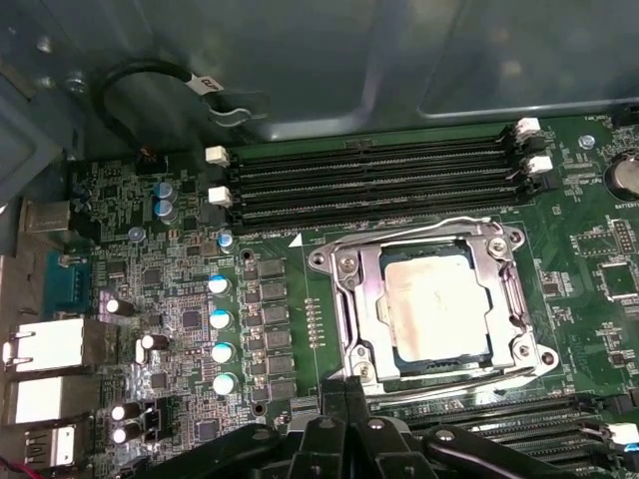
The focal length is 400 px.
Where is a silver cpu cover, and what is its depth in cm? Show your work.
Location: (431, 309)
Edges: (339, 326), (522, 296)
Size in the image = √((522 - 339)² + (326 - 296)²) = 185 px
Actual size ≈ 8.3 cm
Depth = focal length · actual size / size in the image = 400 · 8.3 / 185 = 17.9 cm
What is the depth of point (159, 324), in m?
0.17
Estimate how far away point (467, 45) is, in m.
0.15
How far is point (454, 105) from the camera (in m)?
0.19
